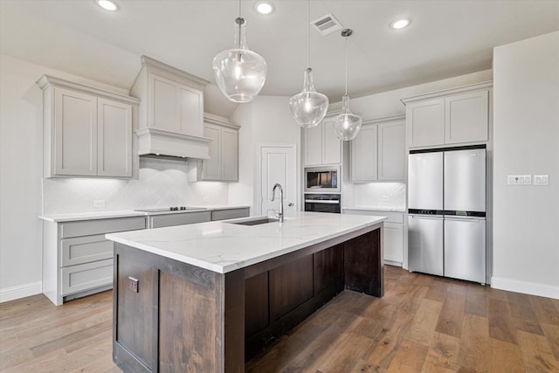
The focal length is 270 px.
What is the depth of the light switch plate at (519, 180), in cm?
316.2
